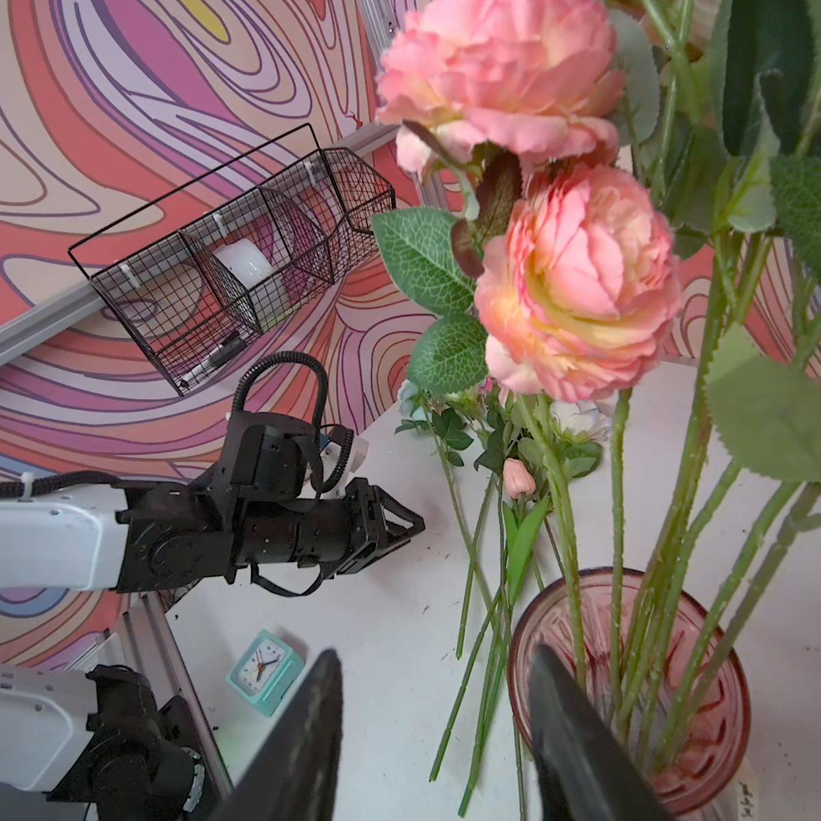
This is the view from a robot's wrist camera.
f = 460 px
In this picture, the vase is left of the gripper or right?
right
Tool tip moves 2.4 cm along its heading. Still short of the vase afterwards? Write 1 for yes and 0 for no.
1
